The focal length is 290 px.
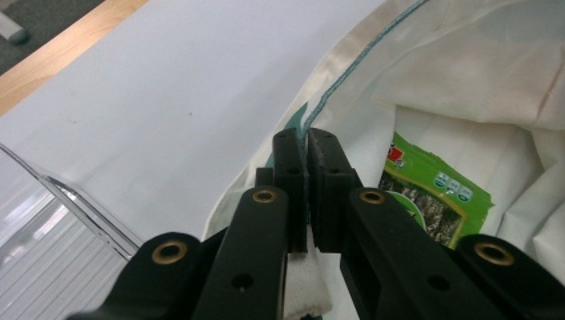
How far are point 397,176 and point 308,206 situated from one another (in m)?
0.153

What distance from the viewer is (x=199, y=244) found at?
0.064 meters

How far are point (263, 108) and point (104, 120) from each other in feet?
0.459

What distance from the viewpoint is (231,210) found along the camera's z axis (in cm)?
21.6

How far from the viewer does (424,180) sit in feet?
0.734

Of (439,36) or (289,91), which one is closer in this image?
(439,36)

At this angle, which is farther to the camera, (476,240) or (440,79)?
(440,79)

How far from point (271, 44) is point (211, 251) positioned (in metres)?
0.265

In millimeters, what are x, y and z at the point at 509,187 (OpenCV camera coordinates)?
(189, 22, 238)

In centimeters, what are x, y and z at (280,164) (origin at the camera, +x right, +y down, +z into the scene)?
(-0.1, 0.1, 9.2)

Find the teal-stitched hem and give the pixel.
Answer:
(317,111)

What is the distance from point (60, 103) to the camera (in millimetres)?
257

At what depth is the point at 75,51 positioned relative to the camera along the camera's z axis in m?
0.302

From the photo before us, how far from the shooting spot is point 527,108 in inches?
8.59

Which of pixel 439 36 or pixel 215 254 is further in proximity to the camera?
pixel 439 36

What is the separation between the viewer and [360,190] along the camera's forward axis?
0.080 meters

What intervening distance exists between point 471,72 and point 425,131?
0.060m

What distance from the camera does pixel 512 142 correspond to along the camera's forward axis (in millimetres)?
253
